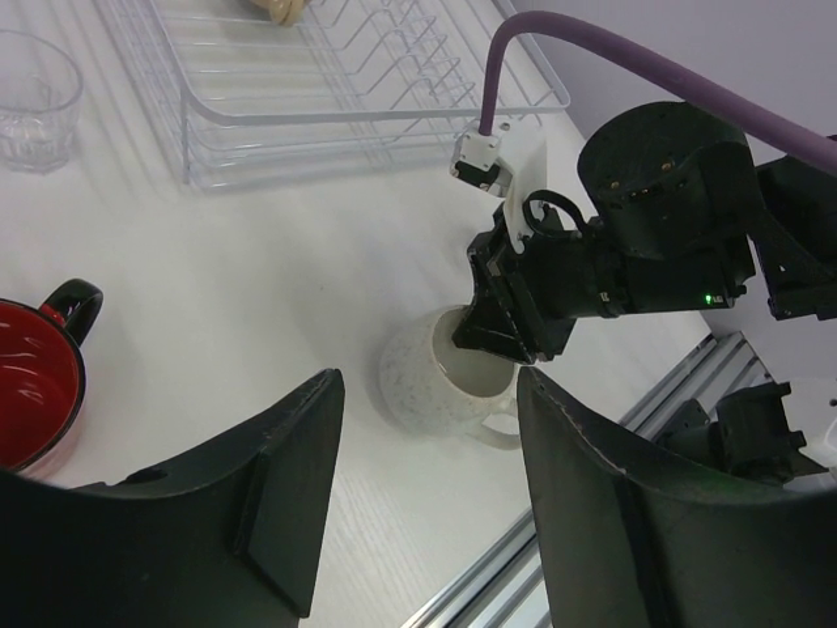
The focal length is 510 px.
**In a horizontally flipped copy of this photo, which side of the white speckled mug at (x=442, y=389) would the red mug at (x=42, y=365) be on: right or left?**
right

**To start with the rightmost of the two items in the image, which should the arm pick up, the white speckled mug at (x=442, y=389) or the red mug at (x=42, y=365)?**
the white speckled mug

